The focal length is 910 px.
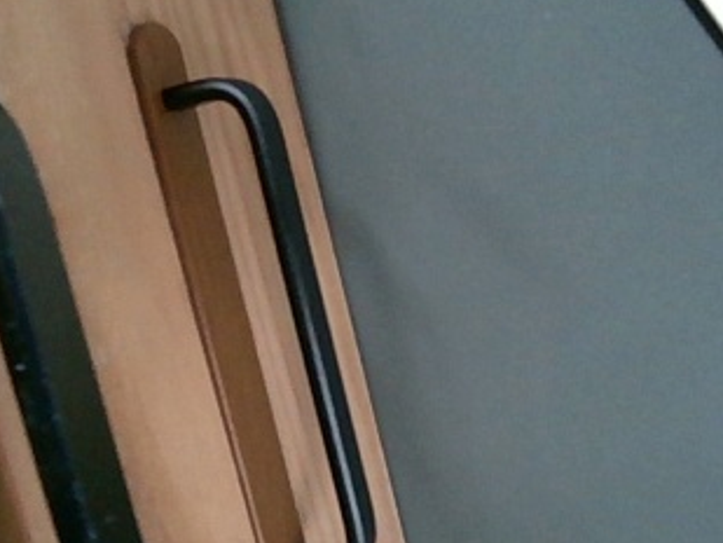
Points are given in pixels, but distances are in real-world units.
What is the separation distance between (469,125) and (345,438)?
0.522 feet

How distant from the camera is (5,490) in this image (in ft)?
0.53

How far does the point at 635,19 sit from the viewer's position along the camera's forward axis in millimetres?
356

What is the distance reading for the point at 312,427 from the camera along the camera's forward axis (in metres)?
0.33

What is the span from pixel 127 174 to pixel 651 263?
8.97 inches

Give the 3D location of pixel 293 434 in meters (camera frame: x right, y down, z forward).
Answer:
(-0.024, 0.057, 0.314)

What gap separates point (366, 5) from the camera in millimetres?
385

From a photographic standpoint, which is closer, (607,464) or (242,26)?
(242,26)

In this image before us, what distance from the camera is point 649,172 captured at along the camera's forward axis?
1.203 feet

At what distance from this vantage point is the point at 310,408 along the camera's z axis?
33.2 cm

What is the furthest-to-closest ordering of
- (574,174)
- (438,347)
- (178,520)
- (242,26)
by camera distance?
1. (438,347)
2. (574,174)
3. (242,26)
4. (178,520)

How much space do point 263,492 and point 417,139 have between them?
17.6cm

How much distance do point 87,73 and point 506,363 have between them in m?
0.24

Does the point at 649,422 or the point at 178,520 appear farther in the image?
the point at 649,422

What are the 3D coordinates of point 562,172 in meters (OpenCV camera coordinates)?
(0.083, -0.041, 0.376)

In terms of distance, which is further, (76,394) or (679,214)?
(679,214)

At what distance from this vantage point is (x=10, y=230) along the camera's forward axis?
13.1cm

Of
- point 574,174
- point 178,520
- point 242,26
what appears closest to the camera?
point 178,520

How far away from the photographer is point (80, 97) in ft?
0.73

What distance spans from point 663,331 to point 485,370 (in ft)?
0.25

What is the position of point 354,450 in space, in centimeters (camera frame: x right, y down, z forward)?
(-0.2, 5.7, 28.8)

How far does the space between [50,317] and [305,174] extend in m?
0.26

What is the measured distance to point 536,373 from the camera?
39.9 centimetres
